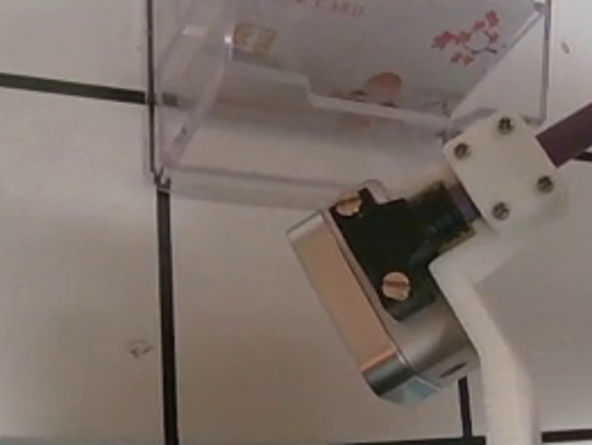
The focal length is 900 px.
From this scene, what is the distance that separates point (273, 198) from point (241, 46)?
0.05 metres

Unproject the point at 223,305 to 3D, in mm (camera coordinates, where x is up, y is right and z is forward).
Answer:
(-23, -20, 250)

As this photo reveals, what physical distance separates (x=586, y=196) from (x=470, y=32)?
0.331 ft

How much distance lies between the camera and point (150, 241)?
243mm

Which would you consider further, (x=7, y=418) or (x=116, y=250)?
(x=116, y=250)

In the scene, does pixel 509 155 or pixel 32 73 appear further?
pixel 32 73

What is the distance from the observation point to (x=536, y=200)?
162mm

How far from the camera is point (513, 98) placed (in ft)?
1.07

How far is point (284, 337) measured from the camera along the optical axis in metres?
0.26

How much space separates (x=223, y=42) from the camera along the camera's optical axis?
0.23 meters

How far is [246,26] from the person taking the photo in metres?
0.23

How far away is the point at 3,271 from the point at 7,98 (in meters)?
0.05

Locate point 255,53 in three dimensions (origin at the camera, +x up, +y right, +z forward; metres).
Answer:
(0.045, -0.011, 0.243)

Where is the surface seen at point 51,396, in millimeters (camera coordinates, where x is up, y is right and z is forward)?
(-44, -62, 220)

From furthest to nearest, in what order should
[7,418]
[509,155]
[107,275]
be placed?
[107,275] → [7,418] → [509,155]

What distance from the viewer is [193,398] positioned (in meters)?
0.24

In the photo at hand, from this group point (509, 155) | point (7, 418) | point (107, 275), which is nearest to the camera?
point (509, 155)

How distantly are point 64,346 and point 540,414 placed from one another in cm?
16.2

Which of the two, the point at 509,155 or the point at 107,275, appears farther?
the point at 107,275

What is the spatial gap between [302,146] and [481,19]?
6.2 centimetres

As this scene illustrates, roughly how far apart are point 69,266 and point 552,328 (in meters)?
0.17

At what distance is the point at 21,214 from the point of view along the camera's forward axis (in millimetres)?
227

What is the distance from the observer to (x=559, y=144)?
169 mm
